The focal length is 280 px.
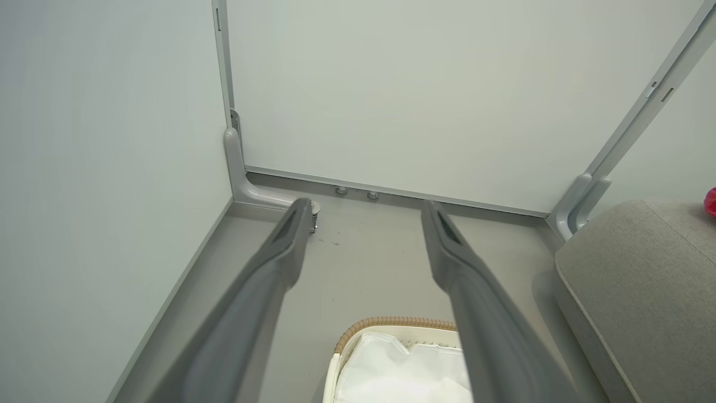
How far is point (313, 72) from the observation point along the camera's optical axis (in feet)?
1.93

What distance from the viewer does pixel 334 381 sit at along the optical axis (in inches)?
12.24

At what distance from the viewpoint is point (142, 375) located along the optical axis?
15.96 inches

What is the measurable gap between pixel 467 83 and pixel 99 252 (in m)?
0.68

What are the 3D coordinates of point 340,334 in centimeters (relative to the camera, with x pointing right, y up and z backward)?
(-3.3, -27.5, -51.4)

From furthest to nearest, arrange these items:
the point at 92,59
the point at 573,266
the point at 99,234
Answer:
the point at 573,266, the point at 99,234, the point at 92,59

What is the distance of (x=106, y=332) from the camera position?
0.994 feet

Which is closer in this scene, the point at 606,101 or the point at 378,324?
the point at 378,324

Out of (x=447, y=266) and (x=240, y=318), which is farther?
(x=447, y=266)

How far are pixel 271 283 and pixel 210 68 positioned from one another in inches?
19.35

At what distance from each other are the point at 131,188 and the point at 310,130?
1.360ft

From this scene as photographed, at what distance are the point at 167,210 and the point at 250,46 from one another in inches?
14.66

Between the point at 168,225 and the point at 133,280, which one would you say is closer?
the point at 133,280

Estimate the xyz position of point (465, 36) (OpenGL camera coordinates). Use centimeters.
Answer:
(21.6, 31.4, -54.1)

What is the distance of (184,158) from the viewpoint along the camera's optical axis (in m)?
0.42

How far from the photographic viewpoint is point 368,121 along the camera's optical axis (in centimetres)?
65.3

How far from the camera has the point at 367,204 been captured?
82.8cm

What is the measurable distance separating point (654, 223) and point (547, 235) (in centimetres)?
42.6

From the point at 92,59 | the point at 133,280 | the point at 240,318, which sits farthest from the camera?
the point at 133,280

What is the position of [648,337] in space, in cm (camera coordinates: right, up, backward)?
(45.4, -23.0, -39.2)

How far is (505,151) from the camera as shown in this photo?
696 millimetres

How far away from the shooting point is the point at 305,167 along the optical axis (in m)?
0.74

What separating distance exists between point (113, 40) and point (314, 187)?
616 mm
